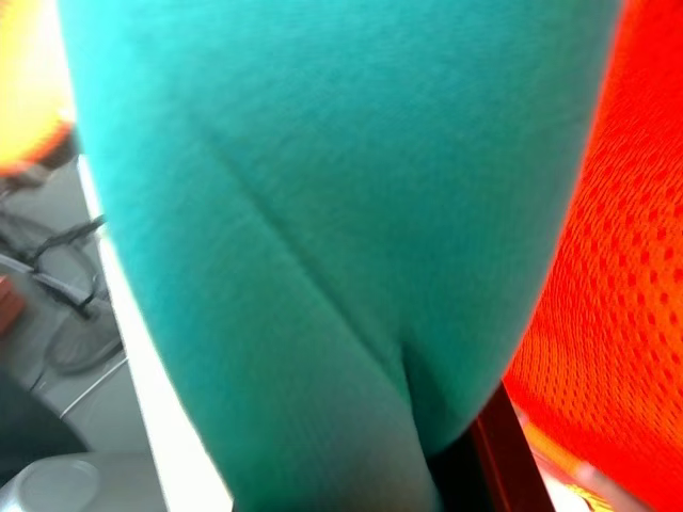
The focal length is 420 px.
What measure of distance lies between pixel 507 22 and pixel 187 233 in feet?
0.163

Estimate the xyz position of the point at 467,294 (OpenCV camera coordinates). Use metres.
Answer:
(0.019, 0.006, 0.060)

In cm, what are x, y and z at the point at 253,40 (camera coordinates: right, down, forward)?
(-1.0, -2.7, 5.3)

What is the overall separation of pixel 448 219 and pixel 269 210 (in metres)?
0.024

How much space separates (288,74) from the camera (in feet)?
0.174

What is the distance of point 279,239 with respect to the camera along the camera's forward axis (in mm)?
54

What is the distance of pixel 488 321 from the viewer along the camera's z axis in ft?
0.201

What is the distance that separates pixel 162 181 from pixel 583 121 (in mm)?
61

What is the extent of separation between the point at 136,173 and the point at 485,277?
50 millimetres

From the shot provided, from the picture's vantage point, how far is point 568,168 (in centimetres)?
6.2

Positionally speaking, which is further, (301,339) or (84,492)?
(84,492)

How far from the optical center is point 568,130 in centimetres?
6.0

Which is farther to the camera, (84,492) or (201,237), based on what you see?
(84,492)

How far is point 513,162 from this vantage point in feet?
0.189

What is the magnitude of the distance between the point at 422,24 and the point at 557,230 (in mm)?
36

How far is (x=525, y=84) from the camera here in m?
0.056

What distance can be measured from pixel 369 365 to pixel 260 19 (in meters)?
0.047

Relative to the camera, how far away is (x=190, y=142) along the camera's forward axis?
0.053 metres

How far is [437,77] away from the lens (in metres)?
0.054

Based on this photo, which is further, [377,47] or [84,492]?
[84,492]

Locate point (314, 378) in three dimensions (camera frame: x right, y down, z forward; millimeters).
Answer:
(-3, 16, 54)
